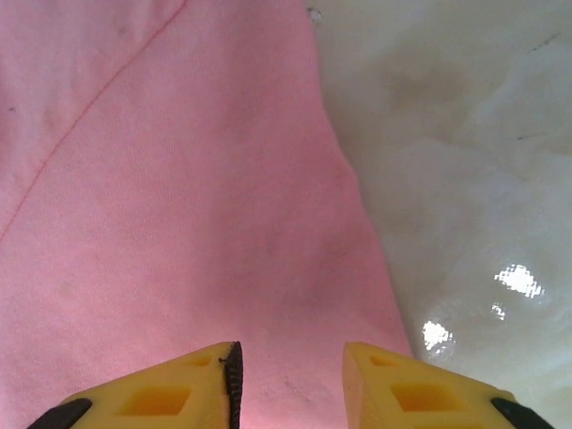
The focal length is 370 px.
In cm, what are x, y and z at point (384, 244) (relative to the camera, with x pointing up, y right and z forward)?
(-0.9, 2.8, 10.5)

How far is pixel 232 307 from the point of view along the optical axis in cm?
11.3

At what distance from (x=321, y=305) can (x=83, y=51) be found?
0.105 meters

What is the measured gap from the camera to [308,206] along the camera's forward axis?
10.7cm

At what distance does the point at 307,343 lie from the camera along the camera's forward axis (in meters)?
0.111

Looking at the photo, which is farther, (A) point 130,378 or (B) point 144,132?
(B) point 144,132

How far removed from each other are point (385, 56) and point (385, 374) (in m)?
0.080

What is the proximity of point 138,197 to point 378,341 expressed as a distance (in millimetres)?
85

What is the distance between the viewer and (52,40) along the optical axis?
113 mm

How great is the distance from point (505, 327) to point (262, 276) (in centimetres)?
7.1

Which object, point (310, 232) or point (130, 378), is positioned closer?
point (130, 378)

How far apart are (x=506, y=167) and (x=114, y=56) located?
11.7 centimetres

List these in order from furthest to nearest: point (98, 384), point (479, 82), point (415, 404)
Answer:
point (98, 384)
point (479, 82)
point (415, 404)

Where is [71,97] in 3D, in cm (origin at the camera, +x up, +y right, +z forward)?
(3.6, -6.6, 11.4)

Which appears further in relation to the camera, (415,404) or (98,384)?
(98,384)

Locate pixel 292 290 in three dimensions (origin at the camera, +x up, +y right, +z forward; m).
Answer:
(-0.023, 0.002, 0.110)

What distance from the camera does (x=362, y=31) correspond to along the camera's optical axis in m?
0.101

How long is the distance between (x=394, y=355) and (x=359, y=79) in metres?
0.072

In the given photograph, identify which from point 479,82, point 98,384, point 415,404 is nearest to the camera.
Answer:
point 415,404

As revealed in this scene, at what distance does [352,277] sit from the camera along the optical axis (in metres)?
0.107

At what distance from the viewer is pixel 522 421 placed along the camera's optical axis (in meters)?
0.056

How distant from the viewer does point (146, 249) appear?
0.378 feet

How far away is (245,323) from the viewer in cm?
11.3
